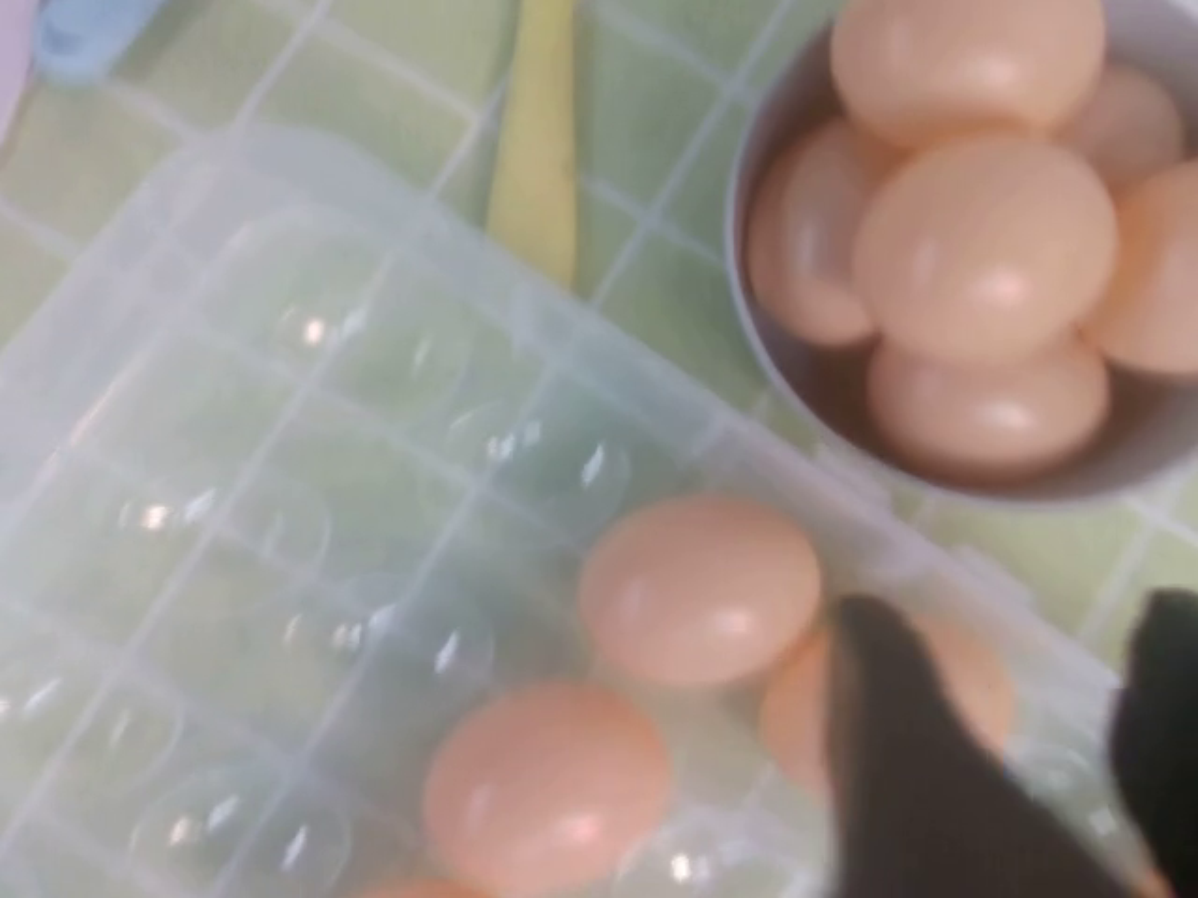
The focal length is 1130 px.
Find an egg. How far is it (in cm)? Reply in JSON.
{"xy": [701, 588], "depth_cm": 23.0}
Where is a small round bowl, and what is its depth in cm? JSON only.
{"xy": [1150, 434], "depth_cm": 23.4}
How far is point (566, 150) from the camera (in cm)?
27.4
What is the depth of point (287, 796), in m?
0.27
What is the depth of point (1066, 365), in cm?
23.1
